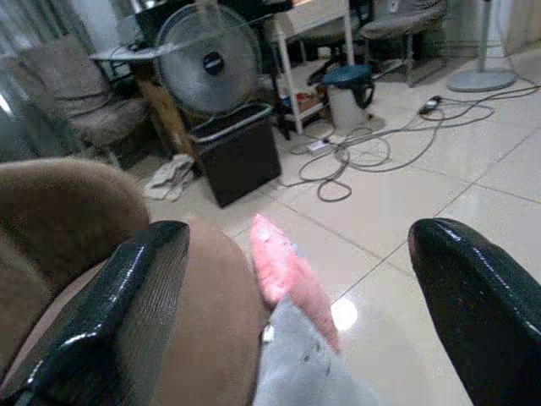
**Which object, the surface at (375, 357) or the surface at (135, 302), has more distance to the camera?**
the surface at (375, 357)

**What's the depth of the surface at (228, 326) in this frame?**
roughly 61.6 cm

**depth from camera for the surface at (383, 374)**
roughly 84.2 cm

